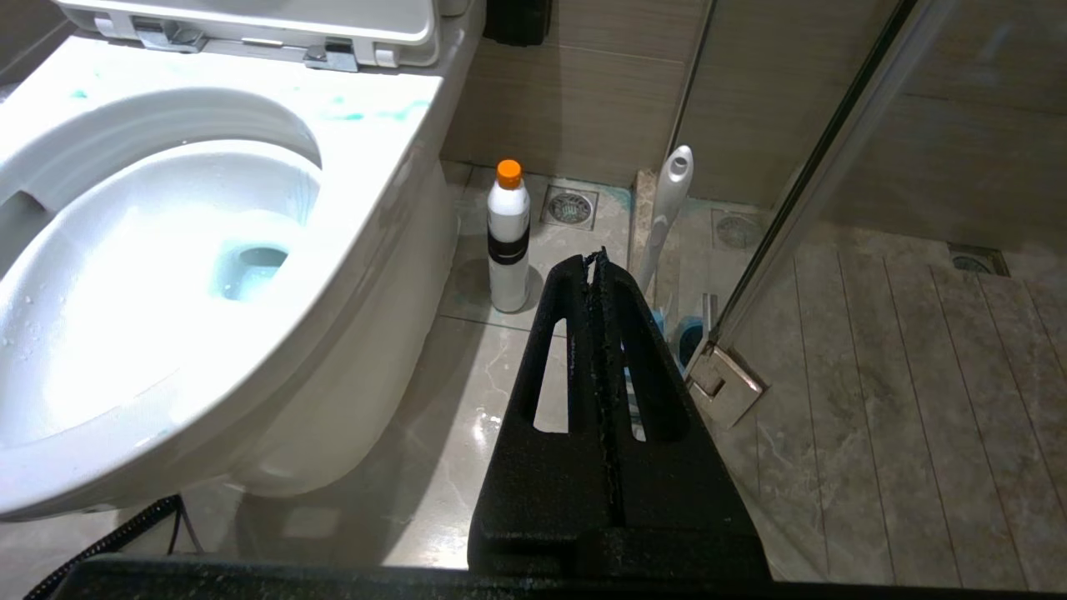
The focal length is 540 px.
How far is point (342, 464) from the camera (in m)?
0.71
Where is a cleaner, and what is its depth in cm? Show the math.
Location: (508, 237)
Edges: (487, 236), (530, 236)
Apparent span = 530 - 487 = 43 px
Actual span ~ 6.0 cm
Depth = focal length * actual span / apparent span = 540 * 6.0 / 43 = 75.3 cm
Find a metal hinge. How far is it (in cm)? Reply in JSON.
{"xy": [723, 383], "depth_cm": 50.5}
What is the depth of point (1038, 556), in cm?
68.8
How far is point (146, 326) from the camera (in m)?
0.56
